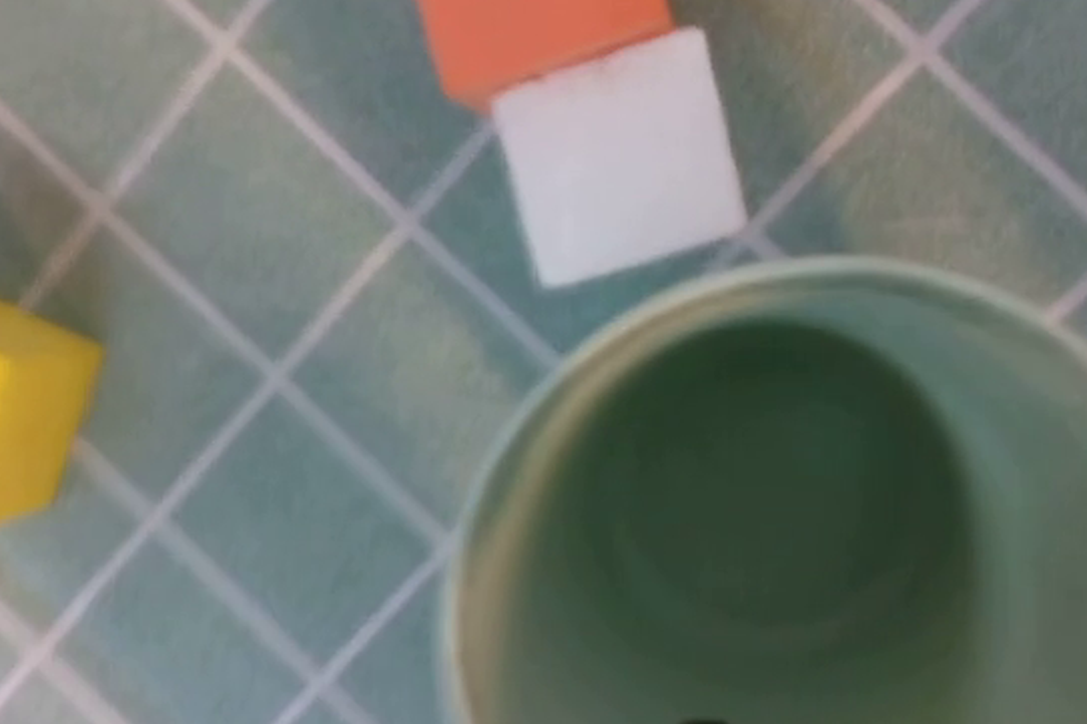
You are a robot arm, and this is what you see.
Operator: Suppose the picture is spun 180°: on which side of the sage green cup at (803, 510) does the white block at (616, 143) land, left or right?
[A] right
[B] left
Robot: [A]
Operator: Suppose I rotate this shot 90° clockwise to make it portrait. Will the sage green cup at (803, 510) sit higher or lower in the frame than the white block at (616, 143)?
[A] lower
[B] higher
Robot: [A]
